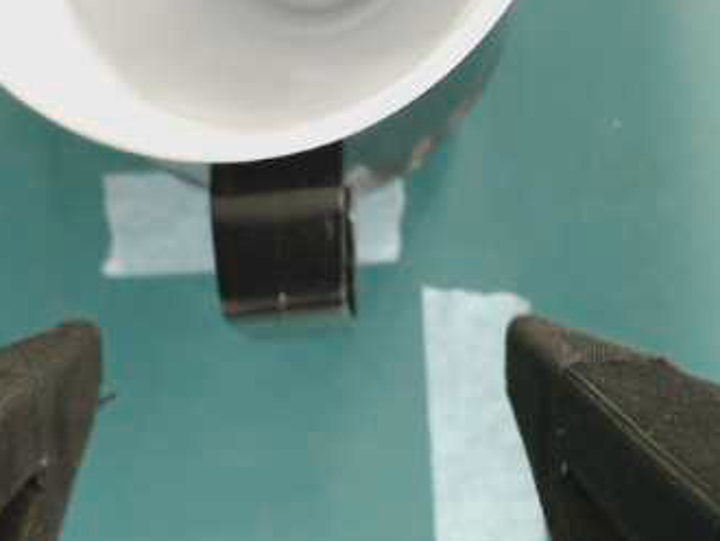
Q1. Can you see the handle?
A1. yes

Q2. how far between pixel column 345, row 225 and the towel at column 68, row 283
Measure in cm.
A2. This photo doesn't show any towel.

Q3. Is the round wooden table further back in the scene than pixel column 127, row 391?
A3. The camera can't see the round wooden table from here.

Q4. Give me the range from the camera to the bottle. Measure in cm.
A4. There isn't a bottle in this view.

